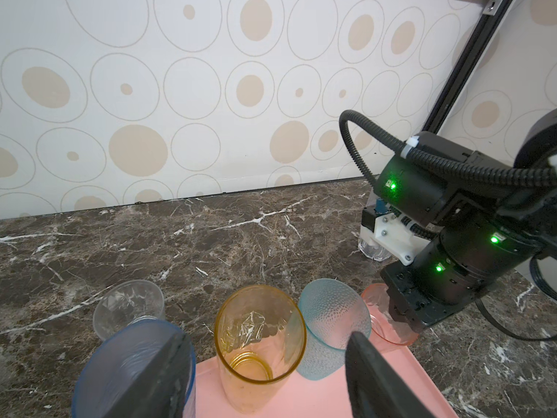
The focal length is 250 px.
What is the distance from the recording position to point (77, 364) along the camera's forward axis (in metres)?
0.296

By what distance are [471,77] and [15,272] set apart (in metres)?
1.020

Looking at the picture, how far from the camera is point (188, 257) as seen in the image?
1.430ft

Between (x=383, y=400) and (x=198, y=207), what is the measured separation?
508 millimetres

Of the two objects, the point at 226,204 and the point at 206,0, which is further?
the point at 226,204

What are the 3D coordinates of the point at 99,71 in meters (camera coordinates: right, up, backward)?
(-0.291, 0.207, -0.385)

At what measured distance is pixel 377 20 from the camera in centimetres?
50.9

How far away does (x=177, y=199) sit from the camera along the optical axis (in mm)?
540

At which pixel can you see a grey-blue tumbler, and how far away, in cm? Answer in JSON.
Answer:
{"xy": [122, 368], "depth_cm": 19.9}

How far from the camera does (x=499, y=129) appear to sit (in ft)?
2.004

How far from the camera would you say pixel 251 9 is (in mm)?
417

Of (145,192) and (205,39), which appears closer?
(205,39)

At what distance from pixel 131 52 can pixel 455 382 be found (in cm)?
67.0

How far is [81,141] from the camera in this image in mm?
433

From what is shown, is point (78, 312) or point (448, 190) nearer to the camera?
point (448, 190)

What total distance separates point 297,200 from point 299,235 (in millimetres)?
110

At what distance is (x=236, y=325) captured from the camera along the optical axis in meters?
0.264

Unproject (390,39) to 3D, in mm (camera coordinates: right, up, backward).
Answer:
(239, 341, -544)
